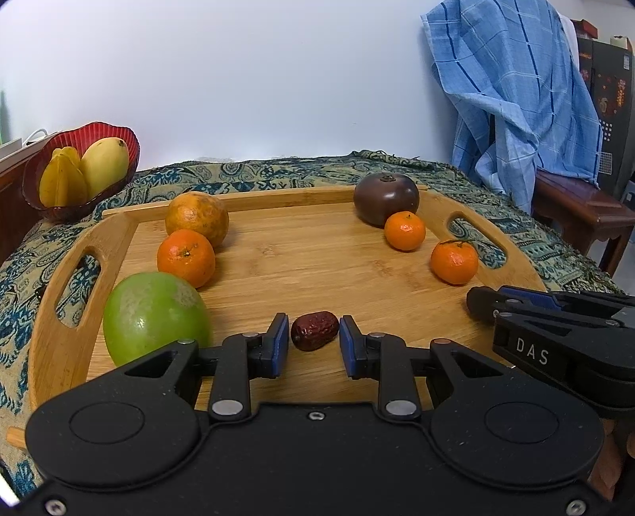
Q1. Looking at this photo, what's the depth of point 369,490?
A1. 37 mm or so.

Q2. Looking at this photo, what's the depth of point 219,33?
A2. 470 mm or so.

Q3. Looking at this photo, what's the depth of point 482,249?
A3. 248 mm or so.

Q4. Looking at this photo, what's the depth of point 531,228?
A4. 361 mm or so.

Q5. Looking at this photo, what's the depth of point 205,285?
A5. 206 mm or so.

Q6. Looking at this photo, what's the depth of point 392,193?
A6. 269 mm or so.

